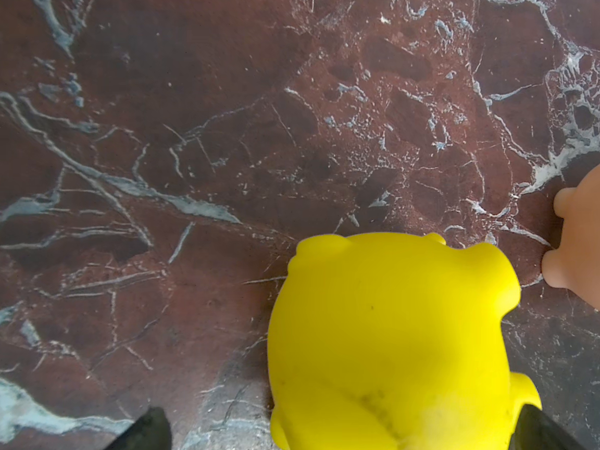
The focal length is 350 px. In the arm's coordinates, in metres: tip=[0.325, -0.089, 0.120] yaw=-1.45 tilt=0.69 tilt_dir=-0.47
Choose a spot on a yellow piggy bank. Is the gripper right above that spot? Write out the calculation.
Yellow piggy bank: at (399, 398)
Going straight down, the gripper lands at: (307, 386)
Error right in the picture ≈ 0.024 m
Error up in the picture ≈ -0.001 m
Picture right, in the arm's axes = (cos(yaw), sin(yaw)) = (cos(-1.45), sin(-1.45)) = (0.121, -0.993)
Picture up, in the arm's axes = (-sin(yaw), cos(yaw)) = (0.993, 0.121)
Move = error right × picture right + error up × picture up = 0.024 × (0.121, -0.993) + (-0.001) × (0.993, 0.121) = (0.002, -0.024) m
New position = tip + move = (0.325, -0.089) + (0.002, -0.024) = (0.327, -0.113) m
Length of the move = √(0.002² + (-0.024)²) = 0.024 m
Lined up (within 0.02 m)? 0.024 ≥ 0.02, so no
